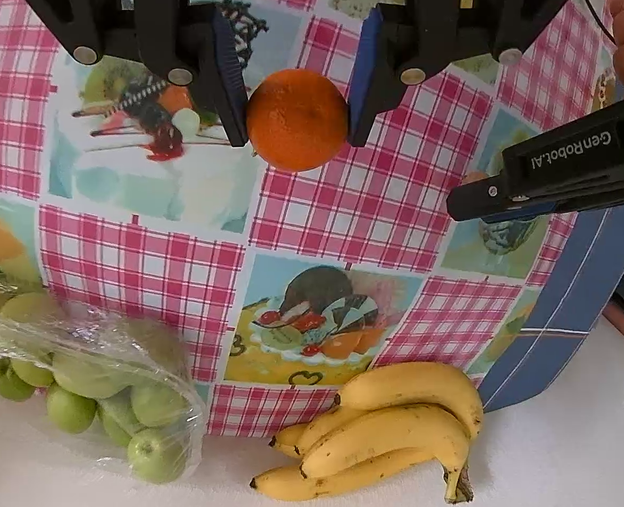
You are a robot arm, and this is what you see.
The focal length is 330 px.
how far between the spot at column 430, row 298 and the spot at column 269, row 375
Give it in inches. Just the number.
5.1
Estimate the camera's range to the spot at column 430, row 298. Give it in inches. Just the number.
8.9
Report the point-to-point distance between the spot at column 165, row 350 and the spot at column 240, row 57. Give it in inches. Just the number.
6.1
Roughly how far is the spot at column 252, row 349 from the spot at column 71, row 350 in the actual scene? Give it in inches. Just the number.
4.7
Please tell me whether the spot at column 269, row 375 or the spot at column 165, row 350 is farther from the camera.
spot at column 269, row 375
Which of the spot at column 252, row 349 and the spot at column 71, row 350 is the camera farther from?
spot at column 252, row 349
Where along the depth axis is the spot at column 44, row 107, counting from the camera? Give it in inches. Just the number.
4.4
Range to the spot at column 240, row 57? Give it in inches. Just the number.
5.0
